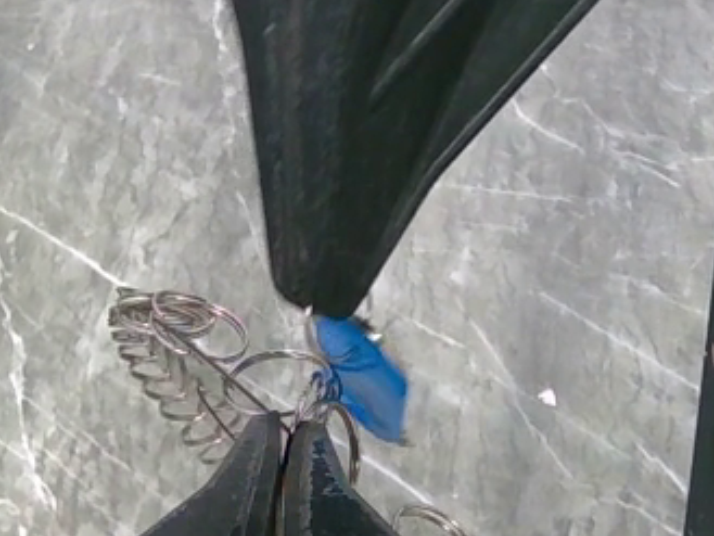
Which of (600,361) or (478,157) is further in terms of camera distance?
(478,157)

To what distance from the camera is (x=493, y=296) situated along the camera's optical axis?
455 mm

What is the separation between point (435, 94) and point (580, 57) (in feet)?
1.359

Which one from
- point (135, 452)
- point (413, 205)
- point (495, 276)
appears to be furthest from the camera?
point (495, 276)

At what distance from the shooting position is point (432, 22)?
129 mm

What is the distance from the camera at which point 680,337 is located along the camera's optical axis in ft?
1.438

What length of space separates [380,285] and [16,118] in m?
0.257

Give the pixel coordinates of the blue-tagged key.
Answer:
(367,383)

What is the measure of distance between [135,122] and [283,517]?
18.06 inches

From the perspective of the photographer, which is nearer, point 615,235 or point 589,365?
point 589,365

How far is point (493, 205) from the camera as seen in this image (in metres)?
0.481

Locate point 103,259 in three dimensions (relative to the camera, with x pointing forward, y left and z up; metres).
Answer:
(0.479, 0.144, 0.005)

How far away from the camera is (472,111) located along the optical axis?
0.146 meters

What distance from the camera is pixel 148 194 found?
19.60 inches

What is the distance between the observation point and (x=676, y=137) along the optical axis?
0.494 m

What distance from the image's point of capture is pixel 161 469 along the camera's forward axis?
421 mm

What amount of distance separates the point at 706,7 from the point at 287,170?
48.7 cm

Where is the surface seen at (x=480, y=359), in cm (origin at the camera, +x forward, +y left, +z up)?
(43.9, -6.4, -4.7)
